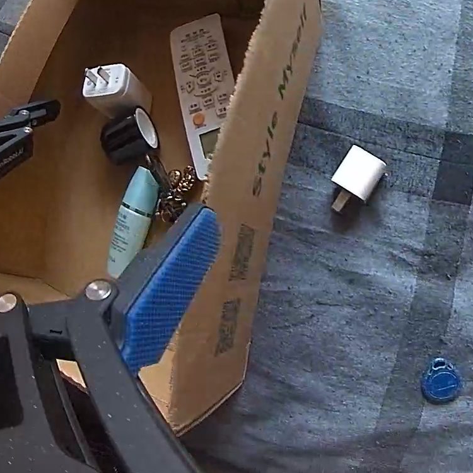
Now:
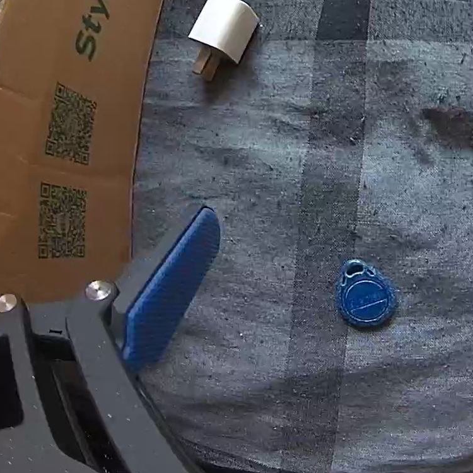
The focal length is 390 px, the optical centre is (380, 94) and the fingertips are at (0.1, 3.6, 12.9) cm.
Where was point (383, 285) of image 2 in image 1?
[456, 375]
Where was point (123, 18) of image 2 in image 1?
[276, 154]
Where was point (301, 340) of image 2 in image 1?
[389, 408]
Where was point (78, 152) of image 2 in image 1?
[242, 271]
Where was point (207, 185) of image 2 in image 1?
[332, 295]
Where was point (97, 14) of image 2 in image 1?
[265, 158]
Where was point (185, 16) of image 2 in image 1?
[317, 149]
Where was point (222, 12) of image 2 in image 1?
[366, 169]
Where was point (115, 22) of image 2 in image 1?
[272, 160]
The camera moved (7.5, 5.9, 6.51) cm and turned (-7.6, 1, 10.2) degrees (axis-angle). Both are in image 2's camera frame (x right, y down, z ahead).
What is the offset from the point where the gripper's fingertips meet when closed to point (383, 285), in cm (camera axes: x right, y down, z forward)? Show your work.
Same point in image 1: (456, 375)
Lens distortion: too large to triangulate
Estimated depth: about 16.5 cm
Right of the camera: about 0.1 cm
Down from the camera: about 8.8 cm
Offset = (right, down, depth) - fingertips = (0.1, 8.8, 16.5) - (0.1, 3.6, 12.9) = (0.0, 5.2, 3.6) cm
Would closing now pinch that exact spot? no
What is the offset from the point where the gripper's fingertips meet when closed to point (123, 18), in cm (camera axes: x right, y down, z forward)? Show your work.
Same point in image 1: (276, 154)
Lens distortion: too large to triangulate
Estimated depth: about 17.5 cm
Right of the camera: about -14.0 cm
Down from the camera: about -4.1 cm
Offset = (right, down, depth) - fingertips = (-14.0, -4.1, 17.5) - (0.1, 3.6, 12.9) = (-14.1, -7.7, 4.6) cm
Would closing now pinch that exact spot? no
